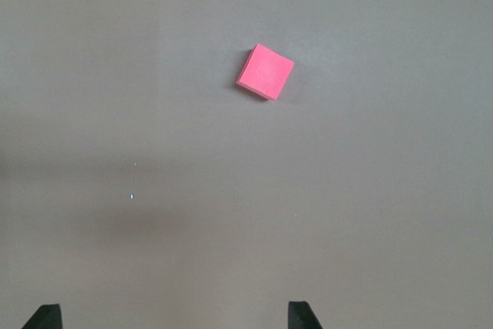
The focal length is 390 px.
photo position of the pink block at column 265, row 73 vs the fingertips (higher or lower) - higher
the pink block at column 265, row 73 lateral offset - 108 mm right
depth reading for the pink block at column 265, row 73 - 553 mm
